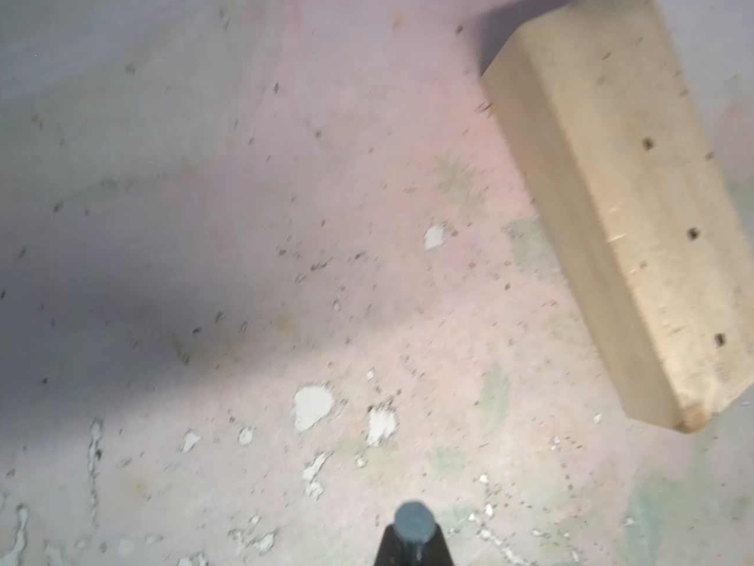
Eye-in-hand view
From where the picture was taken, the wood block is about 0.179 metres away.
The estimated length of the wood block is 0.194 metres.
